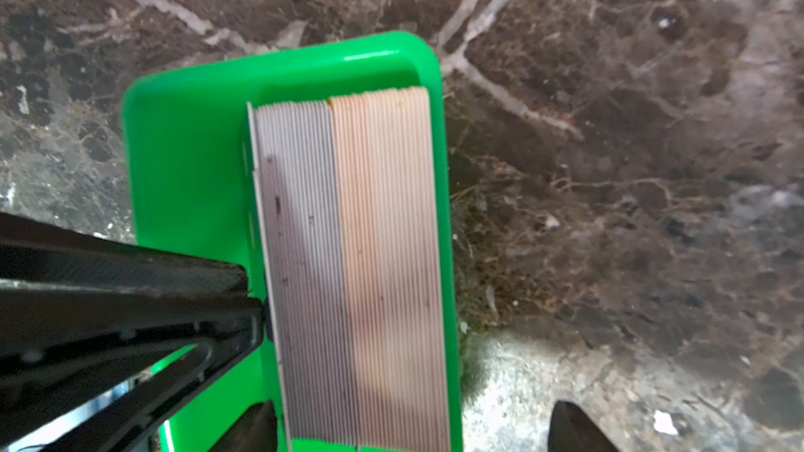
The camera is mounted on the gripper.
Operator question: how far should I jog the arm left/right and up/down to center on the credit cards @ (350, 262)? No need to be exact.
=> left 1 cm; up 3 cm
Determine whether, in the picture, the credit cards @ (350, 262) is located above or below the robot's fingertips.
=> above
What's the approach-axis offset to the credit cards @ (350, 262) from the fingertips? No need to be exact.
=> 2 cm
